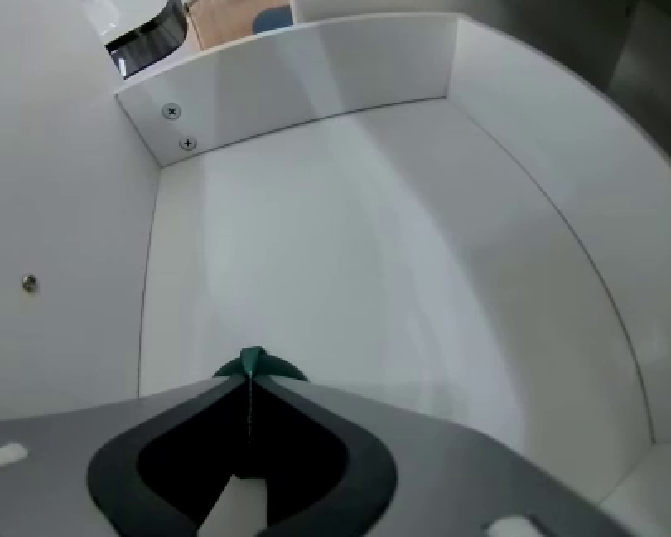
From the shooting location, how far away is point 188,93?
0.14m

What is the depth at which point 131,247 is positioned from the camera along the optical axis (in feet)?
0.40

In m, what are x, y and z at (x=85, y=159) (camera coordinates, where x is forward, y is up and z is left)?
(0.083, 0.060, 0.130)

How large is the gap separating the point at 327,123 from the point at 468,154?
11.7 centimetres

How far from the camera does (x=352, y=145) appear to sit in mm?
188

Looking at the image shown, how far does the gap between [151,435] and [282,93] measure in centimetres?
22.4

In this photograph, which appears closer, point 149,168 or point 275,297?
point 275,297

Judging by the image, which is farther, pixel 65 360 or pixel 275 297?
pixel 275 297

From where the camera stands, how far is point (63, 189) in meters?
0.07

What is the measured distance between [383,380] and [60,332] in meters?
0.14

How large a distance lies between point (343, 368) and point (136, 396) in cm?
11.0

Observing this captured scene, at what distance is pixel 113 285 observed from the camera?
0.10 metres

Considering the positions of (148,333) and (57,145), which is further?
(148,333)

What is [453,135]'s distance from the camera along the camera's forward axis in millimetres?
197

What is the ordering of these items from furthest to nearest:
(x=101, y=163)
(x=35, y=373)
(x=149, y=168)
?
(x=149, y=168)
(x=101, y=163)
(x=35, y=373)

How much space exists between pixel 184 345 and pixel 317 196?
124 millimetres

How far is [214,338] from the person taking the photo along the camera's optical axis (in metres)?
0.12

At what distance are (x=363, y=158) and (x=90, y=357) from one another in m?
0.21

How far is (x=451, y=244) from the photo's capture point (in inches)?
5.88

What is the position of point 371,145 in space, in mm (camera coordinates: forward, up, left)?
(188, 95, -32)

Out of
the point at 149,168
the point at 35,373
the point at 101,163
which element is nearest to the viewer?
the point at 35,373

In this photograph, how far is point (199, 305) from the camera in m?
0.13

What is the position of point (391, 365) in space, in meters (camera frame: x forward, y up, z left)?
(0.119, -0.045, -0.028)
